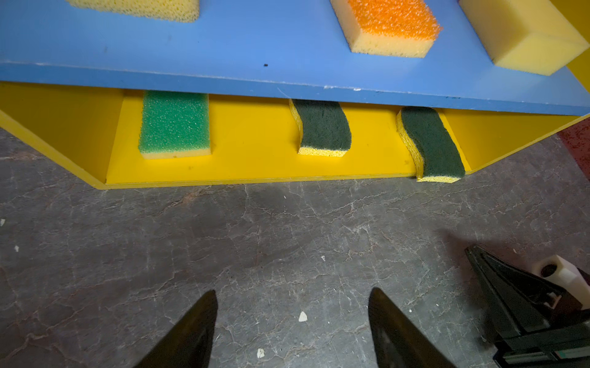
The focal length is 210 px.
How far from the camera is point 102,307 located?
180mm

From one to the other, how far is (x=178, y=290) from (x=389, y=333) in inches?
7.57

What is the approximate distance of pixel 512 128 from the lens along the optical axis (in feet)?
0.912

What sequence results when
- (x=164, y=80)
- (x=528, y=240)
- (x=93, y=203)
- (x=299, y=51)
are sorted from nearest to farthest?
(x=164, y=80), (x=299, y=51), (x=93, y=203), (x=528, y=240)

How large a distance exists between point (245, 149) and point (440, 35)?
0.226m

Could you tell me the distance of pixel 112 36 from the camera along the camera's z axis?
0.115 m

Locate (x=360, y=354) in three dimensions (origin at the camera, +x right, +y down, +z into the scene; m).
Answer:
(0.067, 0.162, 0.208)

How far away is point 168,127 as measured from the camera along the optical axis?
0.730ft

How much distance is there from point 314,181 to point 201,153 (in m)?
0.141

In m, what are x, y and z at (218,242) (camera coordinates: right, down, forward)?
(-0.079, 0.059, 0.220)

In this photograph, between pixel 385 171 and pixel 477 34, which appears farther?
pixel 385 171

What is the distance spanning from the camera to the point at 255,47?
0.136 meters

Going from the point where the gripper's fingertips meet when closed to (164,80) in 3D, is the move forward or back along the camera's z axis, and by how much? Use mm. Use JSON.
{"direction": "forward", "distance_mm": 21}

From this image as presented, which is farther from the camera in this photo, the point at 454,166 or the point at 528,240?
the point at 528,240

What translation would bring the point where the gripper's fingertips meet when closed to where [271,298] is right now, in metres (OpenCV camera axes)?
(-0.021, 0.060, 0.115)

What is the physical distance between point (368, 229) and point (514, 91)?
18.4cm

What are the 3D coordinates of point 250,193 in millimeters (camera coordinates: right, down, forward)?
(-50, 12, 249)

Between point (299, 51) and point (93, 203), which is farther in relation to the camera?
point (93, 203)

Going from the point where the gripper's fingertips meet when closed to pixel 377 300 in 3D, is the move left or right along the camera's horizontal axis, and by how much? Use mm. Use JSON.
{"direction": "right", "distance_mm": 35}

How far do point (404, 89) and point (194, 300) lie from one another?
24.7 centimetres

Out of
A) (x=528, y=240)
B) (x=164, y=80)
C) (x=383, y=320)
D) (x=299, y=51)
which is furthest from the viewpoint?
(x=528, y=240)

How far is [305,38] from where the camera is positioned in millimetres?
151

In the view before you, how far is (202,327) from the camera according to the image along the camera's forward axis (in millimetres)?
80

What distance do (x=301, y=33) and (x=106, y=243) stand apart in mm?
247

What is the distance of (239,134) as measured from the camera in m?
0.262

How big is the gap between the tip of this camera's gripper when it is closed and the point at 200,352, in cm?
4.1

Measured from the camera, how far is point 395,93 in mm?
150
